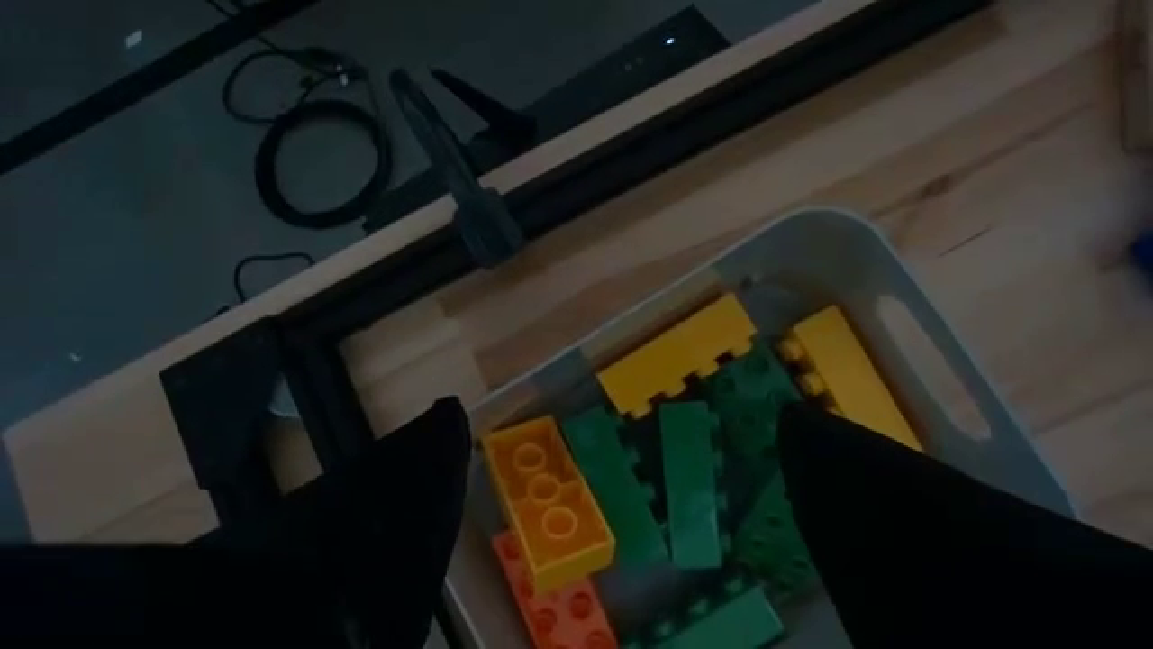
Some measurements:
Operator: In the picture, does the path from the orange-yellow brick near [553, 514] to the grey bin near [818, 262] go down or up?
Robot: up
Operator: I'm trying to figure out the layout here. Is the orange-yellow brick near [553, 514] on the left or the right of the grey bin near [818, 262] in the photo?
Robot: left
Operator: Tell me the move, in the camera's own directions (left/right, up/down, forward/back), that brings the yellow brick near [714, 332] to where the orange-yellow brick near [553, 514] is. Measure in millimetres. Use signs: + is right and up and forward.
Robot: [-63, -69, -10]
